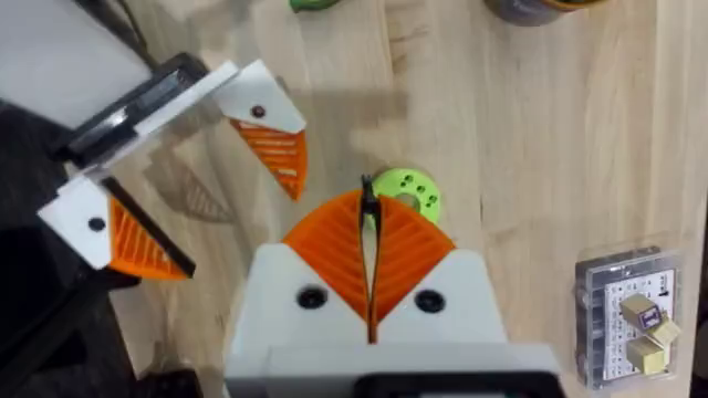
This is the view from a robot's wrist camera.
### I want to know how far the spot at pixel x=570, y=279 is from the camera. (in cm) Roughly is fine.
54 centimetres

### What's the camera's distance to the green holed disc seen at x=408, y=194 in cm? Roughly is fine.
48 centimetres

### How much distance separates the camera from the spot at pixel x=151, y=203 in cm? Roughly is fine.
44 centimetres

